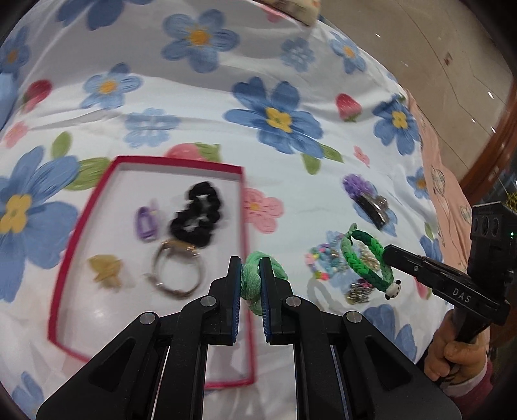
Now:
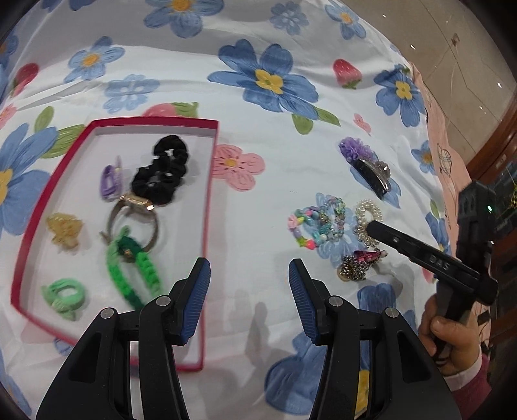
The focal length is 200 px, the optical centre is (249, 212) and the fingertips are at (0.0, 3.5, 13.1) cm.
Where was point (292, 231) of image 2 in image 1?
[310, 266]
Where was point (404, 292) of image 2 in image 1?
[402, 310]
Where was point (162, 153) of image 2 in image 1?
[195, 198]
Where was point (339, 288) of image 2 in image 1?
[347, 310]
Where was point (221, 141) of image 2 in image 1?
[244, 185]
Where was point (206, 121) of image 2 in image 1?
[231, 166]
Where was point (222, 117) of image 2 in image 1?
[242, 160]
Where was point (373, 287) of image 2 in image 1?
[375, 307]
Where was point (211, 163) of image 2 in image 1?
[241, 209]
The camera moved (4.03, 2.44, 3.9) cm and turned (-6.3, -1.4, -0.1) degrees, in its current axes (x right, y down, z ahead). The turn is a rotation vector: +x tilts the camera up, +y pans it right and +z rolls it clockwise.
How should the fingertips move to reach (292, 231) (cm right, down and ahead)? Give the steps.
Same point in image 1: (310, 266)
Lens distortion: too large to triangulate
Depth ~ 22.8 cm
Right of the camera ~ 5.1 cm
Down from the camera ~ 2.2 cm
From the fingertips = (right, down, depth) - fingertips = (5.1, 2.2, 22.8) - (0.0, 3.5, 13.1) = (5.1, -1.3, 9.7) cm
Between the fingers? no
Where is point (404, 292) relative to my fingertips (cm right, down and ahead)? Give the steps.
Same point in image 1: (402, 310)
Lens distortion: too large to triangulate
Depth ~ 20.9 cm
Right of the camera ~ 22.8 cm
Down from the camera ~ 11.7 cm
From the fingertips = (right, down, depth) - fingertips = (22.8, 11.7, 20.9) - (0.0, 3.5, 13.1) = (22.8, 8.2, 7.8) cm
Between the fingers? no
